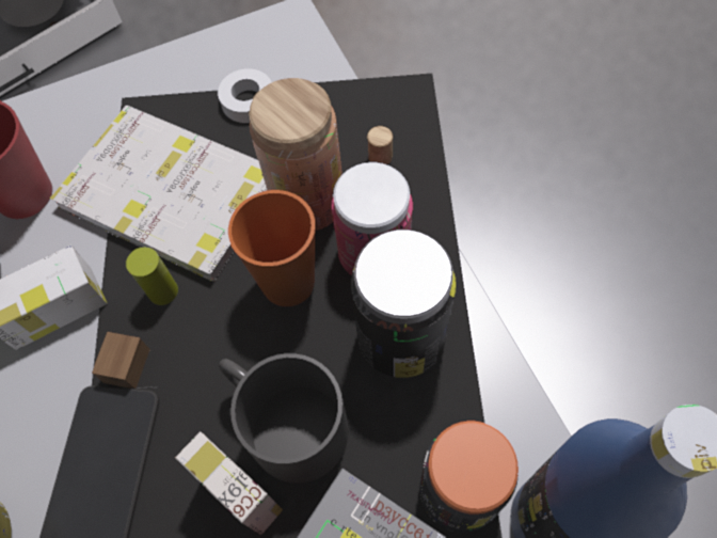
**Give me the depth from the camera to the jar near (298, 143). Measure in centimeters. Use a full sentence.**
The z-distance from the camera to the jar near (298, 143) is 58.4 cm.

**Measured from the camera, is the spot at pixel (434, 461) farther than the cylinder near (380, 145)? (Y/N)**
N.

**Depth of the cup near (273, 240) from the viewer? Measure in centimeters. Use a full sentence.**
From the lens, the cup near (273, 240) is about 66.6 cm away.

